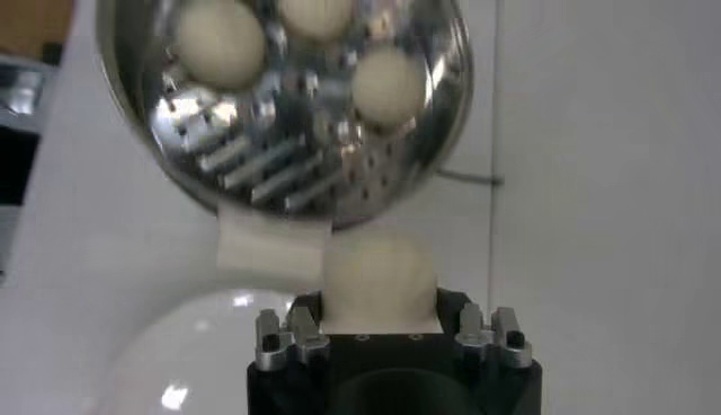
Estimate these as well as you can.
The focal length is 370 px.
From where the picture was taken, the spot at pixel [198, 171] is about 33 cm away.
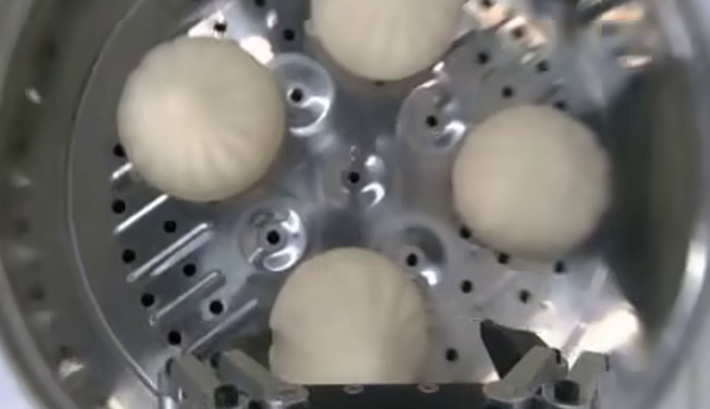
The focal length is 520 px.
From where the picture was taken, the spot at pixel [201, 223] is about 26 cm away.
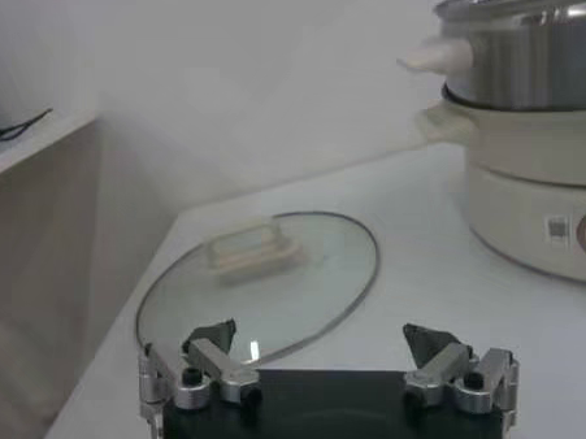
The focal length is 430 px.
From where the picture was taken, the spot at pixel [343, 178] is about 67 cm away.
